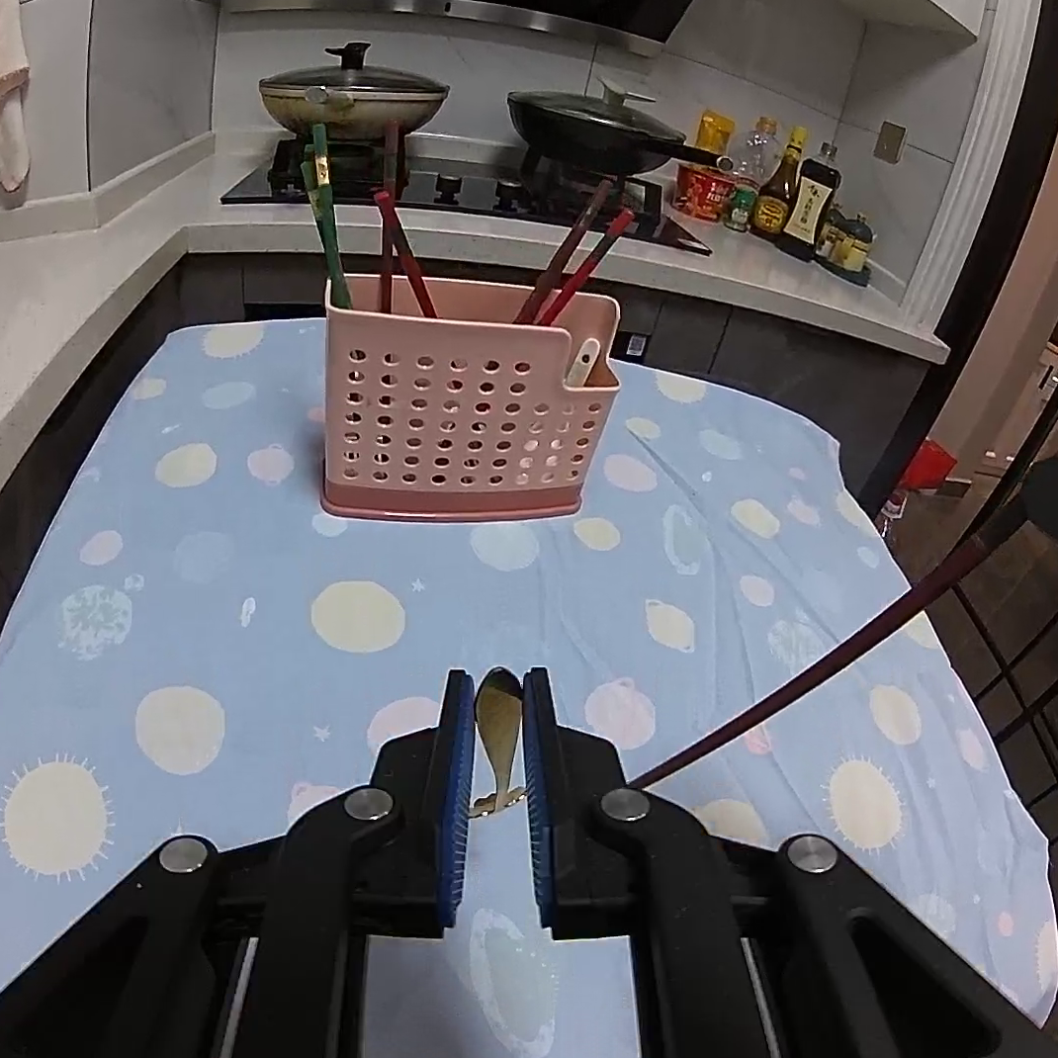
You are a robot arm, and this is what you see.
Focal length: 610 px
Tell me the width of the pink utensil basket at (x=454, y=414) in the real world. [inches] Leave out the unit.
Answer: 7.0
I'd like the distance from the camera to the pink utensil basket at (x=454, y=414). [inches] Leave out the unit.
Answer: 14.0
